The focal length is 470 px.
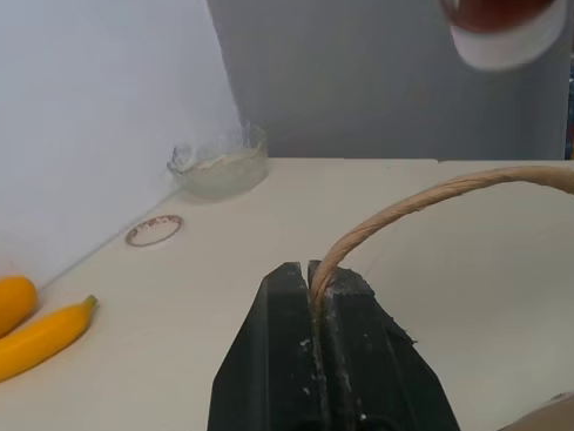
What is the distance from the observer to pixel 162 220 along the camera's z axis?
68.0cm

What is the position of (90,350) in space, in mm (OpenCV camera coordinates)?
(-192, 133, 440)

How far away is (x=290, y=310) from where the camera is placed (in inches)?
2.88

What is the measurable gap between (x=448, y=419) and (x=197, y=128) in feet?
2.52

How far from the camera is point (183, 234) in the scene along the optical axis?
0.63 meters

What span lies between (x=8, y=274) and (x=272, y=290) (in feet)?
1.89

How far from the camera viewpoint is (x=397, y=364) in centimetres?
6.4

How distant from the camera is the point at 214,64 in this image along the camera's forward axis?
808 mm

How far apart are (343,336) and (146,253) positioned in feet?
1.88

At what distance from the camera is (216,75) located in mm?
816

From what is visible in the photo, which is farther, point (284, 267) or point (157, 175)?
point (157, 175)

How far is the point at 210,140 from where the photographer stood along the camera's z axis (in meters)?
0.82

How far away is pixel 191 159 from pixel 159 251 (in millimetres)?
228

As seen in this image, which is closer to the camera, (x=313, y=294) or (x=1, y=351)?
(x=313, y=294)

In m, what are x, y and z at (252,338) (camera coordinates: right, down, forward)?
(-0.005, 0.019, 0.070)

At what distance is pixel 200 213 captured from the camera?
677 millimetres

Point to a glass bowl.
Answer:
(220, 162)

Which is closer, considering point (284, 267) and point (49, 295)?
point (284, 267)
